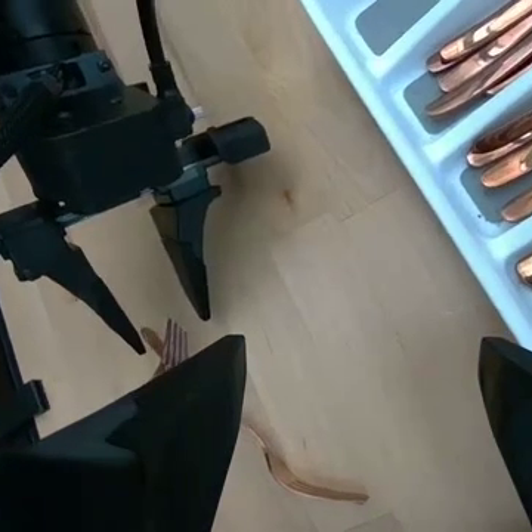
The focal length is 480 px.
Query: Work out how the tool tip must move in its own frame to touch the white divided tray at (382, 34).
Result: You'd move 25 millimeters to the right, 86 millimeters up and 209 millimeters forward.
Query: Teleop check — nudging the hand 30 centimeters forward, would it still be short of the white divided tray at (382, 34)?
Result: no
